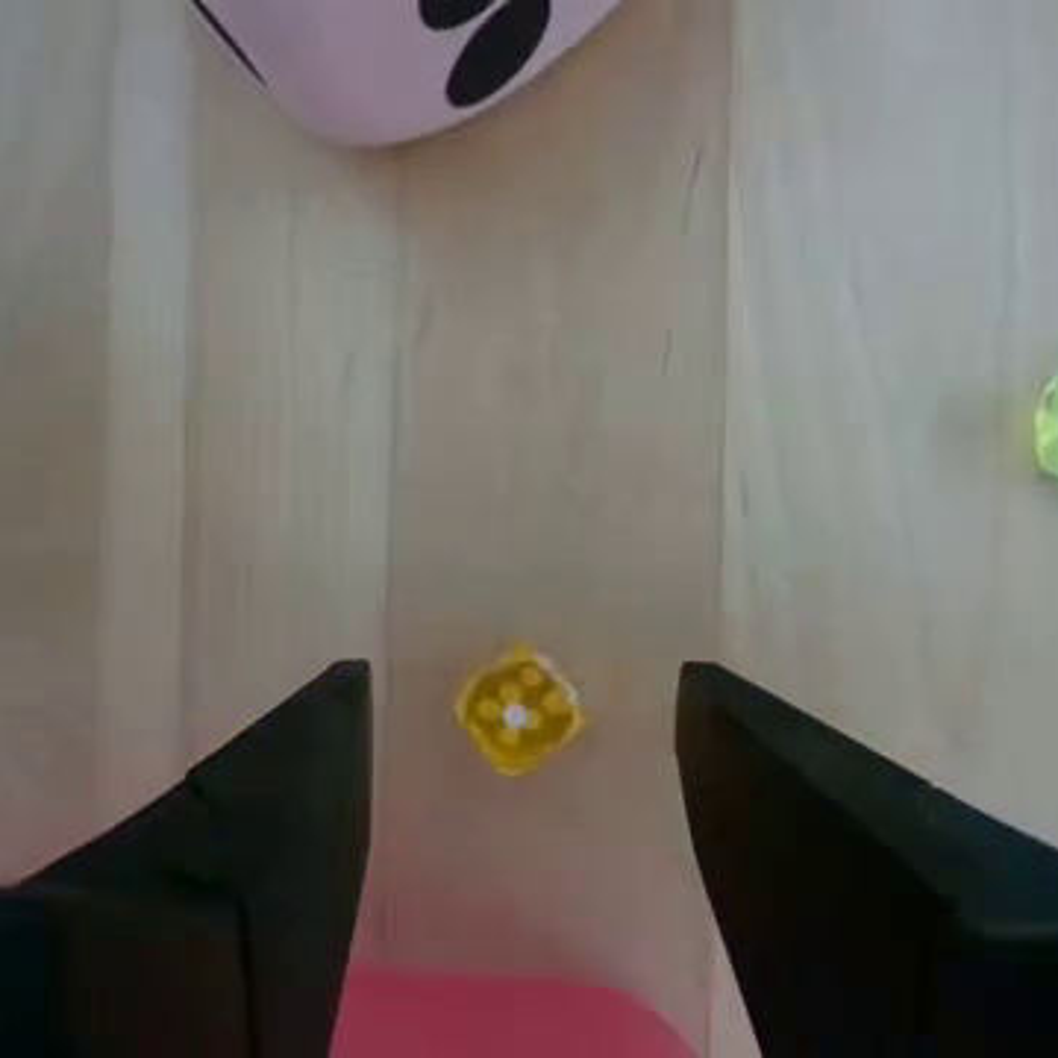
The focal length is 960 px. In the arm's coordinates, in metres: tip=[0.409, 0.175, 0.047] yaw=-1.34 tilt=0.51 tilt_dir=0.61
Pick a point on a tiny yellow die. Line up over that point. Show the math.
Tiny yellow die: at (512, 709)
Going straight down, the gripper lands at: (533, 697)
Gap right in the image ≈ -0.003 m
Gap up in the image ≈ -0.001 m
Image right, in the arm's axes = (cos(yaw), sin(yaw)) = (cos(-1.34), sin(-1.34)) = (0.229, -0.973)
Image up, in the arm's axes = (-sin(yaw), cos(yaw)) = (0.973, 0.229)
Move = gap right × image right + gap up × image up = -0.003 × (0.229, -0.973) + (-0.001) × (0.973, 0.229) = (-0.002, 0.003) m
New position = tip + move = (0.409, 0.175) + (-0.002, 0.003) = (0.407, 0.178) m
Length of the move = √((-0.002)² + 0.003²) = 0.004 m
Lined up to begin with (within 0.02 m)? 0.004 < 0.02, so yes
